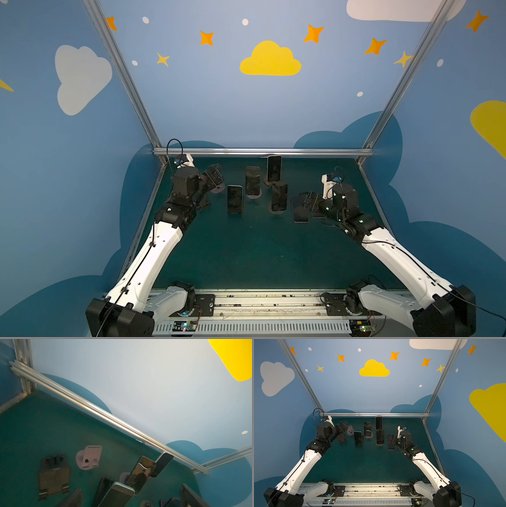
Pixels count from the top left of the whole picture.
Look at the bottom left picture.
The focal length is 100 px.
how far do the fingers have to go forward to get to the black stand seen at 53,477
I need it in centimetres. 11.8
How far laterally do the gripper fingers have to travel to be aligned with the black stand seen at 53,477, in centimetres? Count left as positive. 19.7
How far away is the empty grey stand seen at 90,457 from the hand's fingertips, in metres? 0.282
